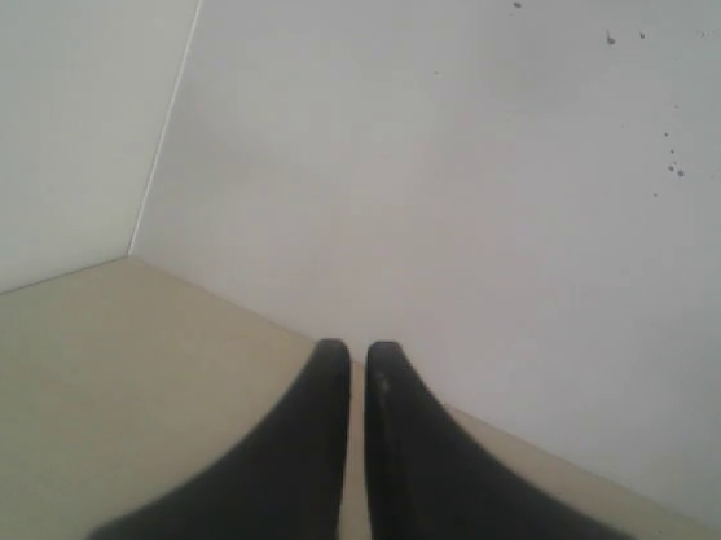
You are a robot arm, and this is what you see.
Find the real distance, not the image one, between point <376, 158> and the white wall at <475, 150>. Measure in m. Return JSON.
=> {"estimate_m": 0.092}
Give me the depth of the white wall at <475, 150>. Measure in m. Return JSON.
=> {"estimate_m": 0.560}
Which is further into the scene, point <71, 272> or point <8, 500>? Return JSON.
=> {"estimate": "point <71, 272>"}
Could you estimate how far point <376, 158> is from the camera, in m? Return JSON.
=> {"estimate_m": 0.588}
